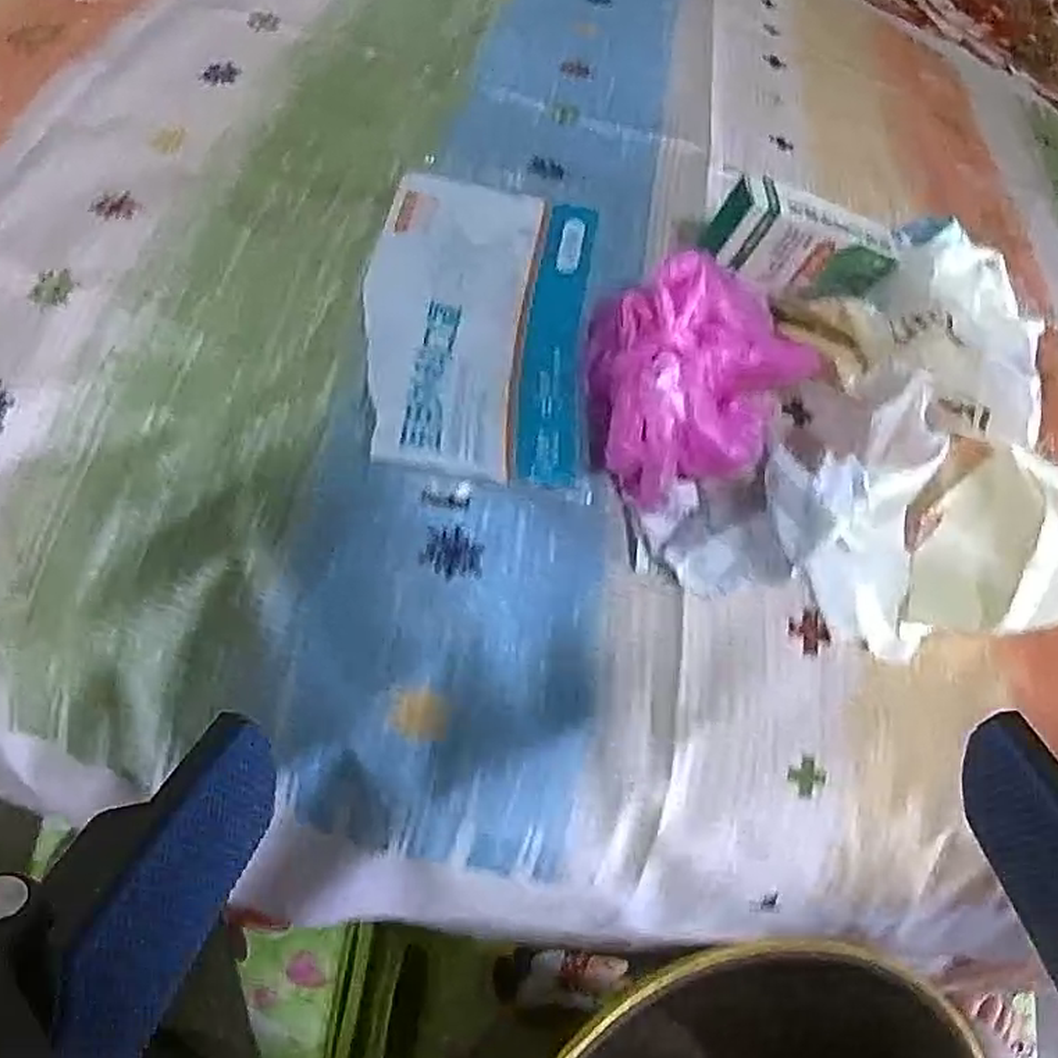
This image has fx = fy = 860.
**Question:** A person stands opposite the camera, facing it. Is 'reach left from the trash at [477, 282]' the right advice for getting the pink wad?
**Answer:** yes

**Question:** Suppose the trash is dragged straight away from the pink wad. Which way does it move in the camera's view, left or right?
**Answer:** left

